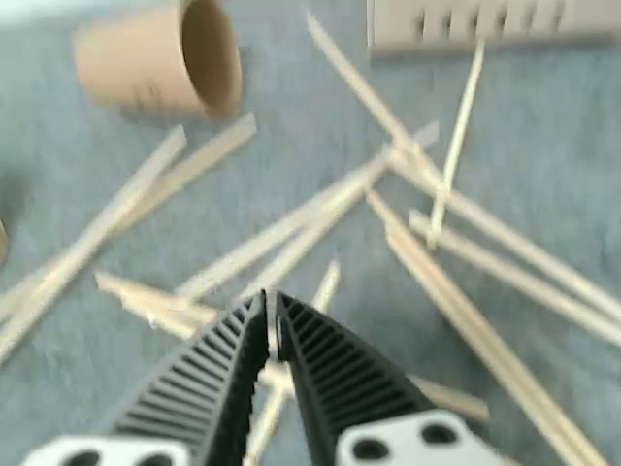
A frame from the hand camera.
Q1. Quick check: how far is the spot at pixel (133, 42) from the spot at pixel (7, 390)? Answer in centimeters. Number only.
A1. 19.6

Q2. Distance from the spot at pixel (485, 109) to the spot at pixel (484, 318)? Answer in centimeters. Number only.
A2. 12.8

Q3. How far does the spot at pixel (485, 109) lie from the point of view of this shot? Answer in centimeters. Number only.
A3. 25.3

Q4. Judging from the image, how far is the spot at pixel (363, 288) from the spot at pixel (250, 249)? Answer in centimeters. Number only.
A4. 6.2

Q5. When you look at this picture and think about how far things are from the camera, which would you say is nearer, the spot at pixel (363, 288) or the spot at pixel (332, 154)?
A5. spot at pixel (363, 288)

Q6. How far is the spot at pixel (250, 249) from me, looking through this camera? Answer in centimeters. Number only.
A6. 22.7

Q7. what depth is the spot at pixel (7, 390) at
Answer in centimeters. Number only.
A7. 20.7

